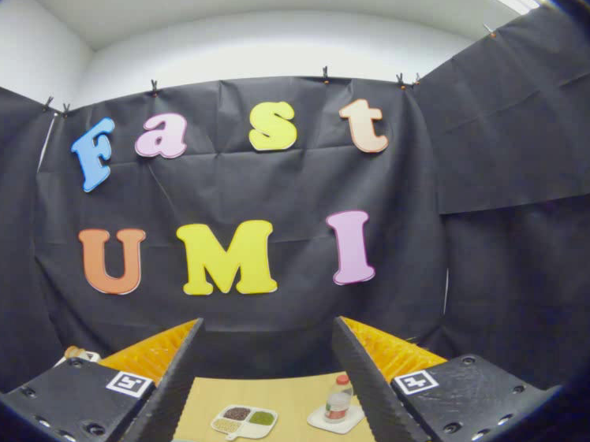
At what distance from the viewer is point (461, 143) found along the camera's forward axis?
2.912 ft

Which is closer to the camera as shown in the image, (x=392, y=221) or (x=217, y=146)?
(x=217, y=146)

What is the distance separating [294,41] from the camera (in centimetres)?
106.7

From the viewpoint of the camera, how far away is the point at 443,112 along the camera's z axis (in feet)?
3.106

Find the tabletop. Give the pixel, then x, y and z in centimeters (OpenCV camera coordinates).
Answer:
[292,393], at (0.6, 64.3, 63.3)

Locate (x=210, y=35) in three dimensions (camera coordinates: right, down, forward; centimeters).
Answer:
(-45.9, -121.8, 100.9)

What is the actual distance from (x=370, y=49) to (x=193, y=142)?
4.028ft

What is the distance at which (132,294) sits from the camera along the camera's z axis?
2.557 ft

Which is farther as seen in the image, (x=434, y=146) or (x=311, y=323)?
(x=434, y=146)

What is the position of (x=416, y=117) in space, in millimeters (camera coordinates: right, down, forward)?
(613, -577, 1055)

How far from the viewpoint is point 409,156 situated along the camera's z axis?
102.1 centimetres

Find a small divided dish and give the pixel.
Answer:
(245, 420)

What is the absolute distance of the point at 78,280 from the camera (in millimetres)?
727

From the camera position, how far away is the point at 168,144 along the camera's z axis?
0.852 metres

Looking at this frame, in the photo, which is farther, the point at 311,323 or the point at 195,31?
the point at 195,31

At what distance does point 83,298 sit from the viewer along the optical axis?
725 millimetres

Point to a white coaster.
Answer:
[334, 422]

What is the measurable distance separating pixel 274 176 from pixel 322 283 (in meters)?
0.482

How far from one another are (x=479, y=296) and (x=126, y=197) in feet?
4.830

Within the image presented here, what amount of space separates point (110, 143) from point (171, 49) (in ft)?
2.482
